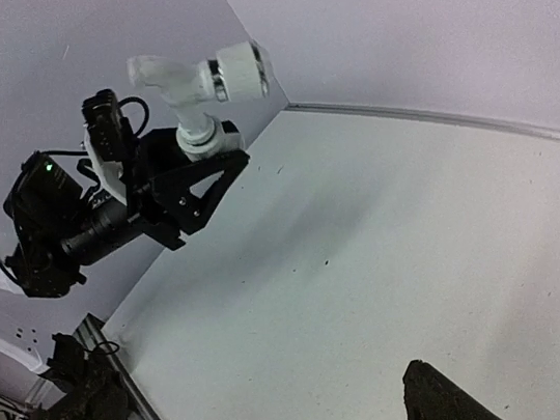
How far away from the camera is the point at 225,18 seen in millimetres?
765

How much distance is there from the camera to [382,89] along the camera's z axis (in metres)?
0.708

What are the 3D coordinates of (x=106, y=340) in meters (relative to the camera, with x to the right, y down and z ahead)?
(-0.359, 0.273, 0.649)

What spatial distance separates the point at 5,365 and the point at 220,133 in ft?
2.464

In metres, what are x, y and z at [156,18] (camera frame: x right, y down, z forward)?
(-0.259, -0.410, 0.654)

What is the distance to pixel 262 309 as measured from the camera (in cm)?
54.6

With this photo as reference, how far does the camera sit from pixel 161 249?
795 millimetres

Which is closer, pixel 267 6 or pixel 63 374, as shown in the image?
pixel 63 374

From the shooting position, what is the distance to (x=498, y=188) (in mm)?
473

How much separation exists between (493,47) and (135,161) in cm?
54.7

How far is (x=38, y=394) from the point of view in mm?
624

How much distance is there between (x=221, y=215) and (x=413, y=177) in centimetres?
39.8

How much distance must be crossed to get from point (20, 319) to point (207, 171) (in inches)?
24.86

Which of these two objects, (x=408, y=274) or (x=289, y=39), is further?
(x=289, y=39)

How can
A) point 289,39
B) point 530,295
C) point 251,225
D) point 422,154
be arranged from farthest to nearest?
1. point 289,39
2. point 251,225
3. point 422,154
4. point 530,295

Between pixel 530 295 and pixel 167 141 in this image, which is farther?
pixel 530 295

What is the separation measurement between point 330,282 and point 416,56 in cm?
43.2

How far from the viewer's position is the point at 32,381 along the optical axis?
2.047ft

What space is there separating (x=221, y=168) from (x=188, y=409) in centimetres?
40.5

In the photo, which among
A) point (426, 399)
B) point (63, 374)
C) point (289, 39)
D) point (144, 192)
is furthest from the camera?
point (289, 39)

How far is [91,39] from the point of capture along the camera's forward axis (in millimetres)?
576

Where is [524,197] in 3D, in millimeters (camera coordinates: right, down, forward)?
(358, -18, 441)

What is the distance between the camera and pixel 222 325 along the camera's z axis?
22.10 inches
